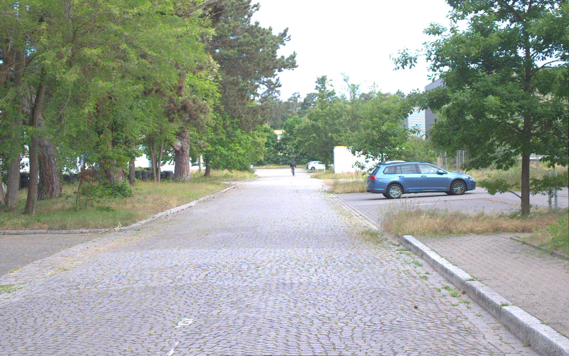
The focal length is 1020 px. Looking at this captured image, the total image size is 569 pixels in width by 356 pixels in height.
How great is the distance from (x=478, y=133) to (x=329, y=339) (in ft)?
39.8

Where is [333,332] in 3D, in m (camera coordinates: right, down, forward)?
(0.47, 1.44, 9.37)

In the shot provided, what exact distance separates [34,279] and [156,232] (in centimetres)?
894

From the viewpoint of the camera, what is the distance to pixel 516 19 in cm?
2261

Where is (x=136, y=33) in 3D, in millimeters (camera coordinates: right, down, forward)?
(-3505, -3355, 24354)

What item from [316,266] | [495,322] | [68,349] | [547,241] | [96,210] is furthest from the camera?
[96,210]

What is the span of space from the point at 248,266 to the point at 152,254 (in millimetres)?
2830

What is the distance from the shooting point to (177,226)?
85.7 ft

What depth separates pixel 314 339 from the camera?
881cm

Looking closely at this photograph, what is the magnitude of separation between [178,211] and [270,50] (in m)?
28.6

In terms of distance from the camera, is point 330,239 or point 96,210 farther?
point 96,210

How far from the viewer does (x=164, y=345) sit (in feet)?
28.1

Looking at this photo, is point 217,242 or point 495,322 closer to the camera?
point 495,322

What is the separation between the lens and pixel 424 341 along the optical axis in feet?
29.6

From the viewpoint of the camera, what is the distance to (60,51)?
863 inches

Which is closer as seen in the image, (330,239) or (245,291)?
(245,291)

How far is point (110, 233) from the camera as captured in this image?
24172mm

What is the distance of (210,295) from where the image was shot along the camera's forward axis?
11765mm

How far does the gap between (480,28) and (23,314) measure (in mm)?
12411

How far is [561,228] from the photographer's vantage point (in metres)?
16.5

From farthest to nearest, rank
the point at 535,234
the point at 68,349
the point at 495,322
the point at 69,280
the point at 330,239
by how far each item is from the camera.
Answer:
the point at 330,239
the point at 535,234
the point at 69,280
the point at 495,322
the point at 68,349

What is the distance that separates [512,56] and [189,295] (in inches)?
447

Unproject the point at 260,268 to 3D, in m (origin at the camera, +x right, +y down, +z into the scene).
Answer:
(-0.32, 1.34, 14.61)
